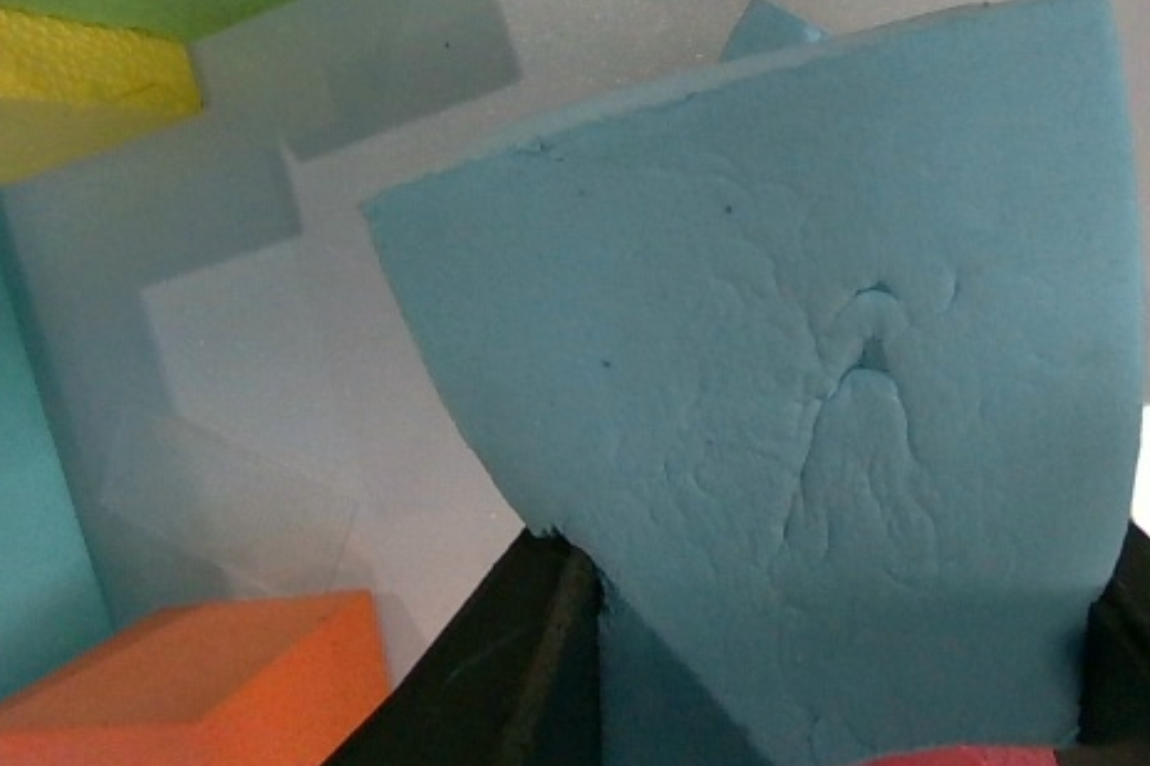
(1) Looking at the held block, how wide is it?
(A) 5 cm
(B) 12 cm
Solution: A
